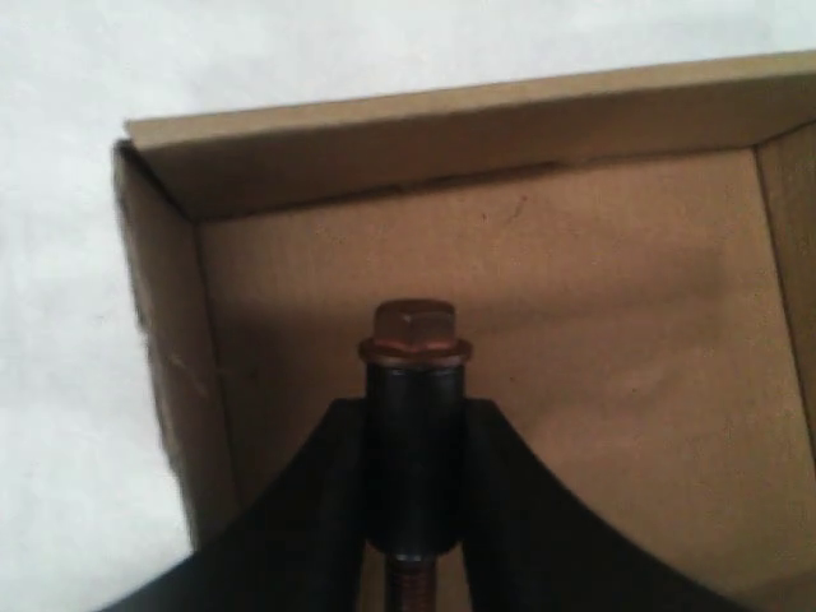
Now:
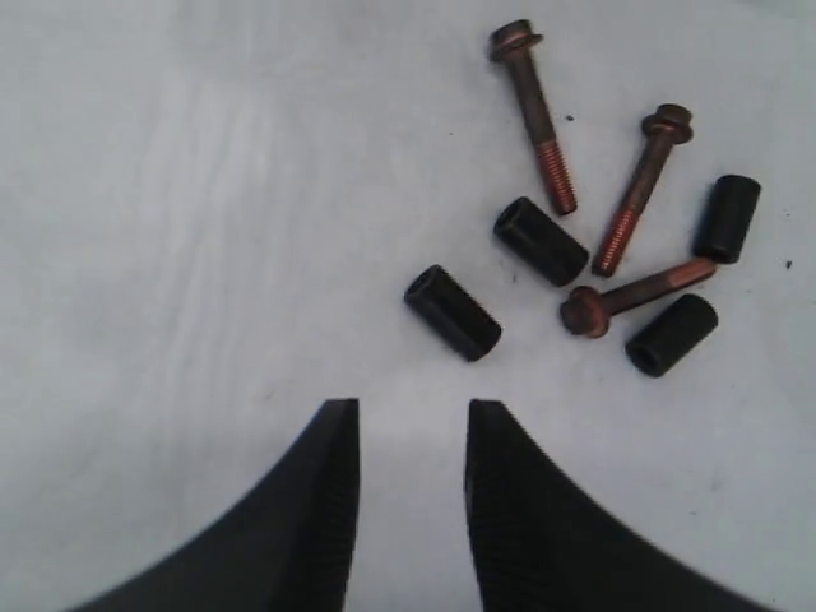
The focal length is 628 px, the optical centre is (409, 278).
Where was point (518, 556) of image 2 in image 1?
on the gripper
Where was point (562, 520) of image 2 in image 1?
on the gripper
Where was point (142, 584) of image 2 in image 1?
on the gripper
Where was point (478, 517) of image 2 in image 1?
on the gripper
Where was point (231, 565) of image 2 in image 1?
on the gripper
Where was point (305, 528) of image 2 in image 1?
on the gripper
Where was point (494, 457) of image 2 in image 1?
on the gripper
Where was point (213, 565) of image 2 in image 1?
on the gripper
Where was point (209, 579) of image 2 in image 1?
on the gripper
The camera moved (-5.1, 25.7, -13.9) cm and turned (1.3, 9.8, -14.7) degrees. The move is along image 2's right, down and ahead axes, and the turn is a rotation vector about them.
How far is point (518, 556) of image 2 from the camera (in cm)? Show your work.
Same point in image 1: it moves with the camera, so can't triangulate
Estimated depth ≈ 7.7 cm
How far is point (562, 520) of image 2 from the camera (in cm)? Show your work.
Same point in image 1: it moves with the camera, so can't triangulate
Estimated depth ≈ 7.7 cm
